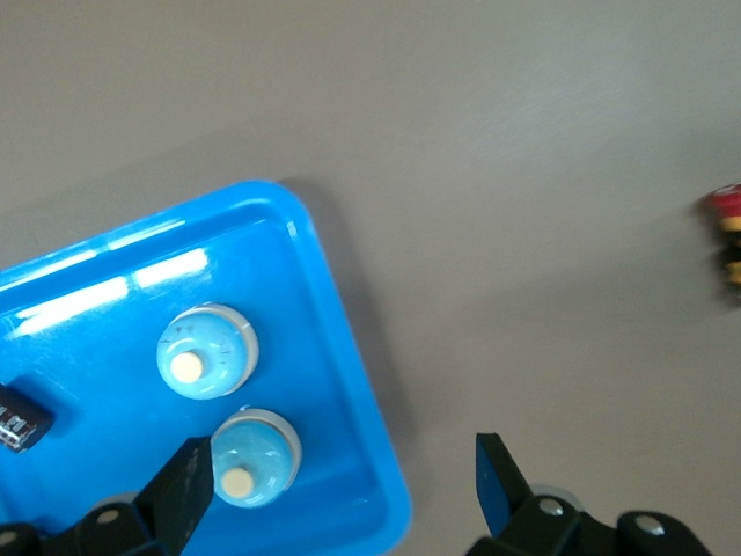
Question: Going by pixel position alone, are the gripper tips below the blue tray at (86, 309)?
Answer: yes

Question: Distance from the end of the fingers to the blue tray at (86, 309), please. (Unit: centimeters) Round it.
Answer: 25 cm

